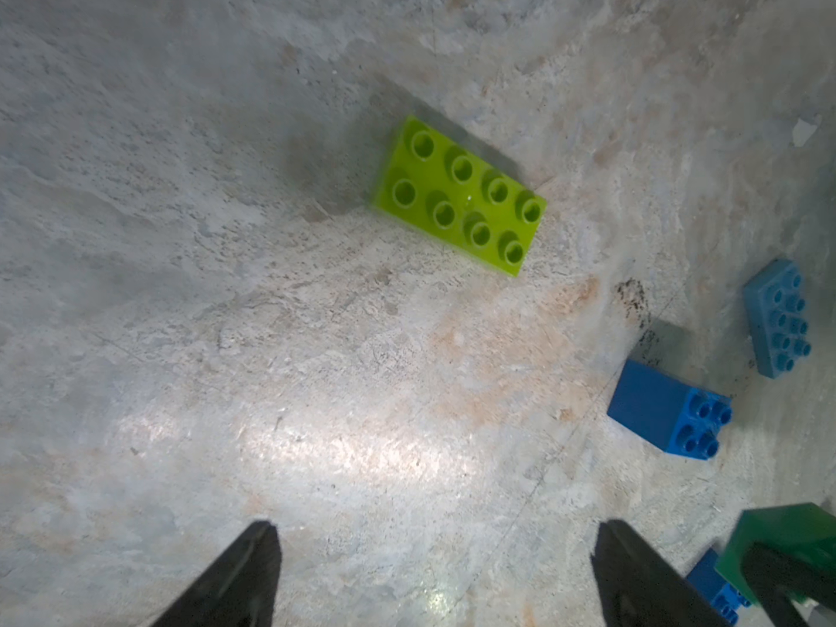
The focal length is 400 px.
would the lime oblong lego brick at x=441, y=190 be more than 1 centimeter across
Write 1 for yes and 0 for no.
1

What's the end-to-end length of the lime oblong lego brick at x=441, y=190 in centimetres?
The longest side of the lime oblong lego brick at x=441, y=190 is approximately 6.4 centimeters.

